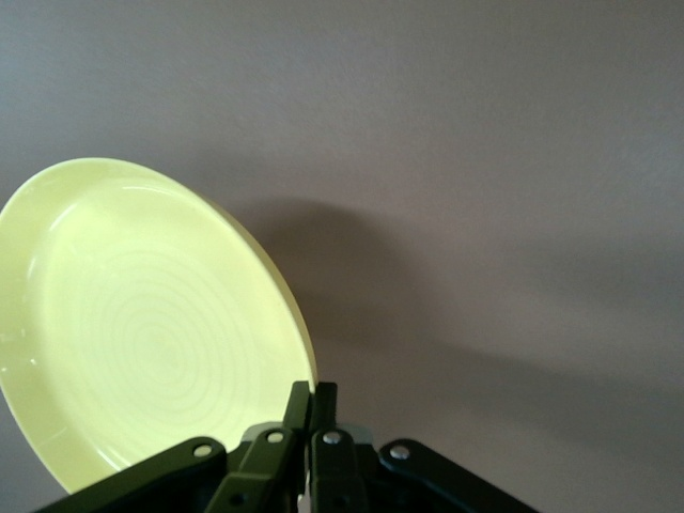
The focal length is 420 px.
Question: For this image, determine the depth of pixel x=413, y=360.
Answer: 256 mm

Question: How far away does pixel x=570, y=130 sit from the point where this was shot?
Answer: 206 mm

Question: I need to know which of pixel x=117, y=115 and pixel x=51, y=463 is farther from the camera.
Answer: pixel x=117, y=115

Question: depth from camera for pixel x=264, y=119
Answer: 251 mm

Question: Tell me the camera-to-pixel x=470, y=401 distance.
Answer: 251 mm

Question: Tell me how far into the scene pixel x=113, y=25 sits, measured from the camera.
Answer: 268 mm

